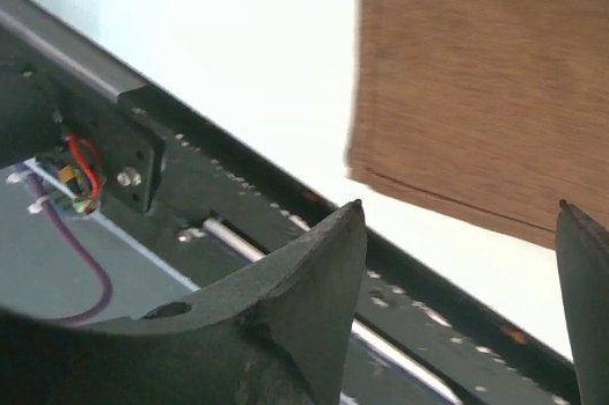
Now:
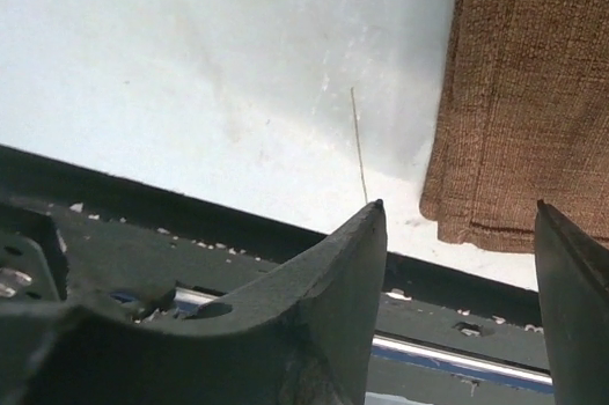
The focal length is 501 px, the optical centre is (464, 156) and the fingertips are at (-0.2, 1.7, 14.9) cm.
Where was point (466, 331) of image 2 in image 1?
[374, 300]
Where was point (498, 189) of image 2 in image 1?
[381, 141]
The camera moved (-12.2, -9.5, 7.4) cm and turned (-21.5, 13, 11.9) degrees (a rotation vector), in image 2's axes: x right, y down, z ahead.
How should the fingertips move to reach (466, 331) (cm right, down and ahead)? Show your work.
In image 1: (374, 300)
Lens distortion: small
With the camera's turn undone = (374, 300) rotated by (21.5, -13, -11.9) degrees = (269, 139)
Parallax in x = 269 - 466 = -197 px
Pixels from centre = 269 - 464 = -195 px
Depth = (focal length * move right - pixels from centre * move ahead) / parallax = (501 * (-12.2) - (-195) * 7.4) / (-197) = (-6112.2 - (-1443)) / (-197) = -4669.2 / (-197) = 23.7 cm
Right of the camera = (x - centre x) * depth / focal length = (466 - 464) * 23.7 / 501 = 0.1 cm
Down from the camera = (y - centre y) * depth / focal length = (331 - 156) * 23.7 / 501 = 8.3 cm
From the fingertips = (right, down, depth) - fingertips = (0.1, 8.3, 23.7) - (-0.2, 1.7, 14.9) = (0.3, 6.6, 8.8) cm
Is that point where the fingertips would close? no
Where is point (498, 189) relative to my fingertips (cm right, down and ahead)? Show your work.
In image 1: (381, 141)
Lens distortion: small
With the camera's turn undone = (381, 141) rotated by (21.5, -13, -11.9) degrees = (221, -32)
Parallax in x = 221 - 498 = -277 px
Pixels from centre = 221 - 464 = -243 px
Depth = (focal length * move right - pixels from centre * move ahead) / parallax = (501 * (-12.2) - (-243) * 7.4) / (-277) = (-6112.2 - (-1798.2)) / (-277) = -4314 / (-277) = 15.6 cm
Right of the camera = (x - centre x) * depth / focal length = (498 - 464) * 15.6 / 501 = 1.1 cm
Down from the camera = (y - centre y) * depth / focal length = (189 - 156) * 15.6 / 501 = 1.0 cm
From the fingertips = (right, down, depth) - fingertips = (1.1, 1.0, 15.6) - (-0.2, 1.7, 14.9) = (1.3, -0.7, 0.7) cm
Is that point where the fingertips would close? maybe
